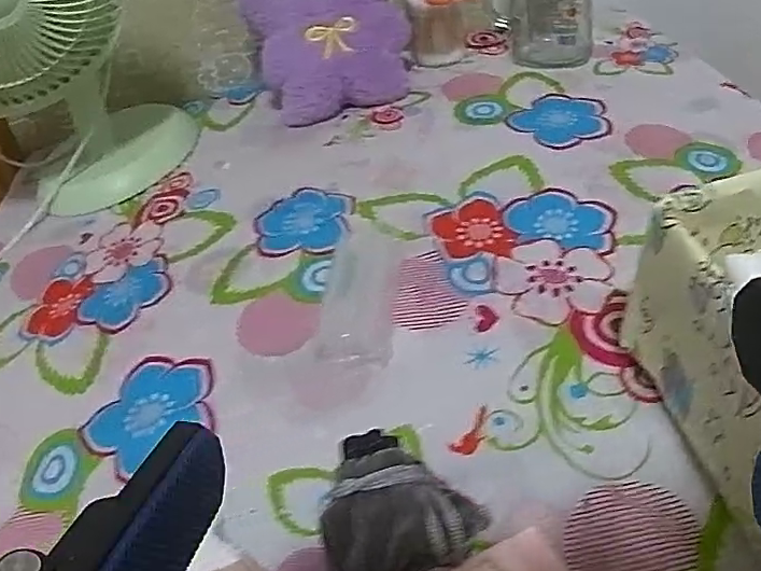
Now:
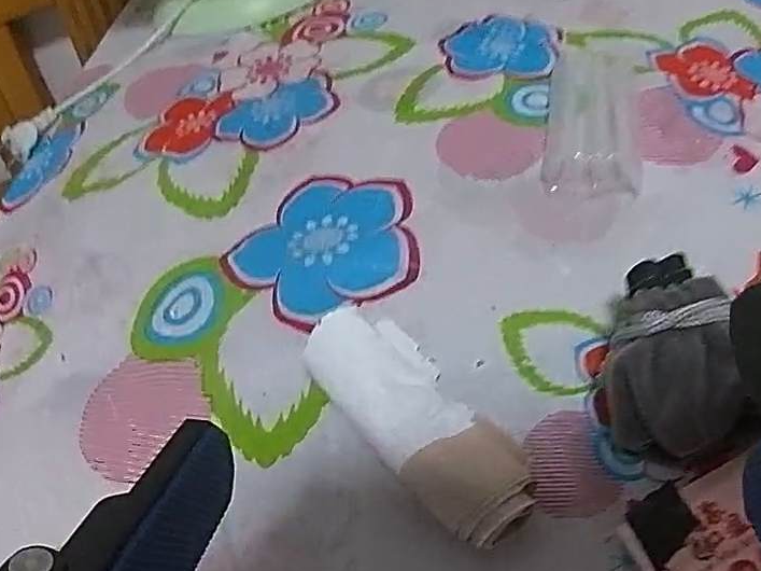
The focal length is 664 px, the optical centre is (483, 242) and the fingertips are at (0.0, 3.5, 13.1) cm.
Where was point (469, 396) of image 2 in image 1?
[240, 537]
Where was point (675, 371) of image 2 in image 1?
[362, 523]
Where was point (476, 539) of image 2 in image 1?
out of view
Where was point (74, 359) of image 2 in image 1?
out of view
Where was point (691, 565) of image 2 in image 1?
out of view
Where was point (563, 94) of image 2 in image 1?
[339, 272]
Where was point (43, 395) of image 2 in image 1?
out of view
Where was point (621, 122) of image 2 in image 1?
[379, 297]
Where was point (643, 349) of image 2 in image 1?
[340, 507]
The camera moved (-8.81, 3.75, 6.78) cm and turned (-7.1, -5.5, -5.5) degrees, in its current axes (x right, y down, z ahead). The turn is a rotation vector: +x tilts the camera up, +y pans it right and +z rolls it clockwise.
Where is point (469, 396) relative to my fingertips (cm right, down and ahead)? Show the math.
Match in image 1: (240, 537)
Lens distortion: too large to triangulate
Depth by eye ≈ 21.9 cm
Right of the camera = (x - centre x) × depth / focal length = (469 - 483) × 21.9 / 664 = -0.5 cm
Down from the camera = (y - centre y) × depth / focal length = (396 - 242) × 21.9 / 664 = 5.1 cm
Offset = (right, down, depth) - fingertips = (-0.5, 5.1, 21.9) - (0.0, 3.5, 13.1) = (-0.5, 1.6, 8.8) cm
Between the fingers? no
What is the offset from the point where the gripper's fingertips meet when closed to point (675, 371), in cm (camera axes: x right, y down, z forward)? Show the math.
Match in image 1: (362, 523)
Lens distortion: too large to triangulate
Depth by eye ≈ 18.5 cm
Right of the camera ≈ 5.6 cm
Down from the camera ≈ 3.7 cm
Offset = (right, down, depth) - fingertips = (5.6, 3.7, 18.5) - (0.0, 3.5, 13.1) = (5.6, 0.2, 5.4) cm
Between the fingers? no
